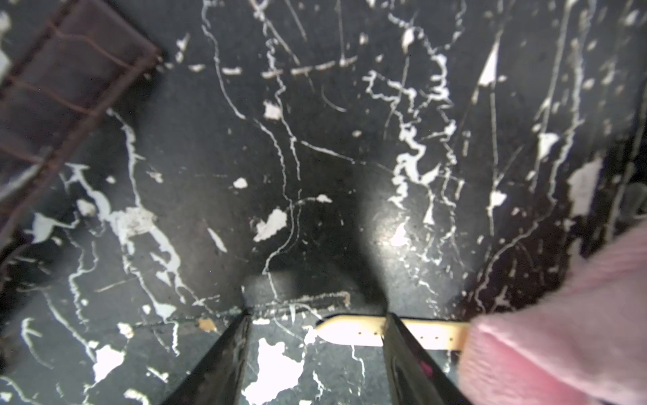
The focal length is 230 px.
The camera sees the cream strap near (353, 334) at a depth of 10.4 cm.
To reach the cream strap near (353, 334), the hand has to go right.
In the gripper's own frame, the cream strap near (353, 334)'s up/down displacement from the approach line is 1.1 cm down.
